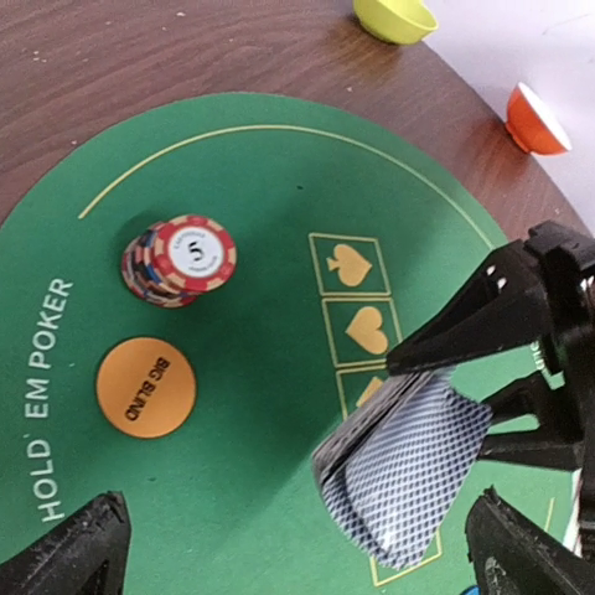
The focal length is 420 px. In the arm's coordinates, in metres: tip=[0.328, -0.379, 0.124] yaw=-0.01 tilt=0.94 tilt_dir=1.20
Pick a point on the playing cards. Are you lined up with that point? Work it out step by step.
Playing cards: pixel (404, 477)
Spot straight below the gripper: (203, 502)
Offset right in the image ≈ 0.061 m
Offset up in the image ≈ 0.012 m
Image right, in the arm's axes = (cos(yaw), sin(yaw)) = (cos(-0.01), sin(-0.01)) = (1.000, -0.010)
Image up, in the arm's axes = (-sin(yaw), cos(yaw)) = (0.010, 1.000)
Move = offset right × image right + offset up × image up = 0.061 × (1.000, -0.010) + 0.012 × (0.010, 1.000) = (0.061, 0.011) m
Target = tip + move = (0.328, -0.379) + (0.061, 0.011) = (0.389, -0.368) m
Length of the move = √(0.061² + 0.011²) = 0.062 m
Lined up (within 0.02 m)? 0.062 ≥ 0.02, so no
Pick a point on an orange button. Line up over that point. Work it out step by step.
Orange button: pixel (145, 386)
Spot straight below the gripper: (203, 502)
Offset right in the image ≈ -0.033 m
Offset up in the image ≈ 0.054 m
Image right, in the arm's axes = (cos(yaw), sin(yaw)) = (cos(-0.01), sin(-0.01)) = (1.000, -0.010)
Image up, in the arm's axes = (-sin(yaw), cos(yaw)) = (0.010, 1.000)
Move = offset right × image right + offset up × image up = -0.033 × (1.000, -0.010) + 0.054 × (0.010, 1.000) = (-0.032, 0.054) m
Target = tip + move = (0.328, -0.379) + (-0.032, 0.054) = (0.296, -0.325) m
Length of the move = √((-0.032)² + 0.054²) = 0.063 m
Lined up to begin with (within 0.02 m)? 0.063 ≥ 0.02, so no
